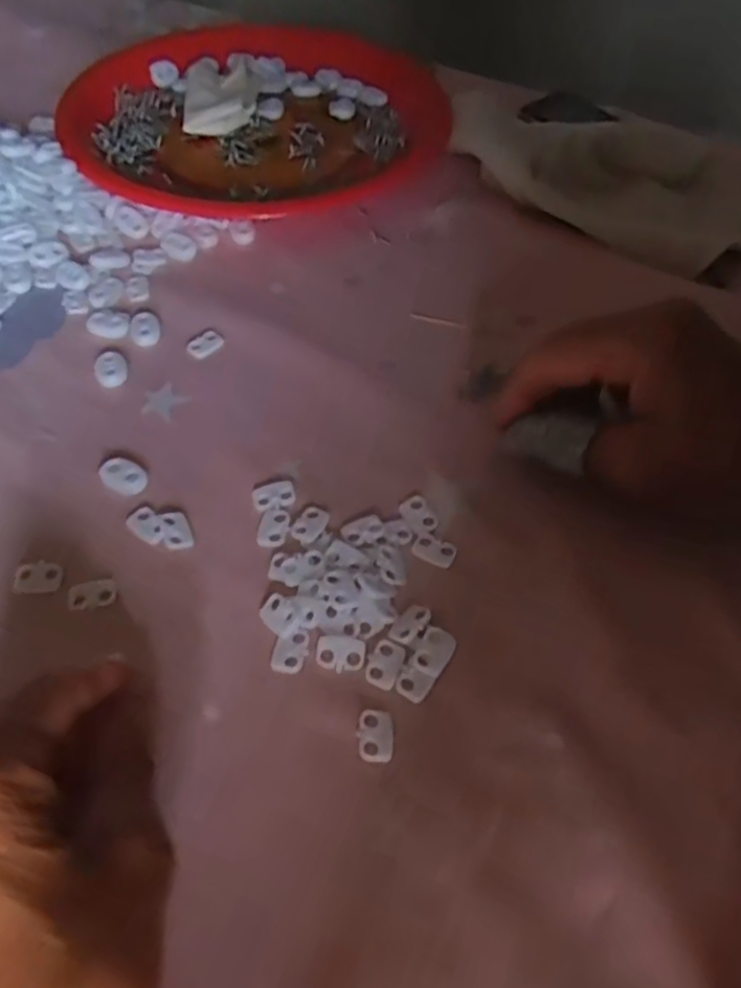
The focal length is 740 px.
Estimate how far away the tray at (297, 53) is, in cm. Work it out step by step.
Endpoints: (54, 122), (452, 122)
True size ≈ 28.5 cm
Size in pixels = 452 − 54 = 398 px
Distance = focal length × true size ÷ size in pixels = 740 × 28.5 ÷ 398 = 53.0 cm
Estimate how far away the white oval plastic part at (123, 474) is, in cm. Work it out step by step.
Endpoints: (99, 475), (148, 476)
True size ≈ 2.2 cm
Size in pixels = √((148 − 99)² + (476 − 475)²) = 49 px
Distance = focal length × true size ÷ size in pixels = 740 × 2.2 ÷ 49 = 33.2 cm
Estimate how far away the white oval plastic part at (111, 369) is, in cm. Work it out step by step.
Endpoints: (110, 349), (110, 388)
True size ≈ 2.0 cm
Size in pixels = 388 − 349 = 39 px
Distance = focal length × true size ÷ size in pixels = 740 × 2.0 ÷ 39 = 37.9 cm
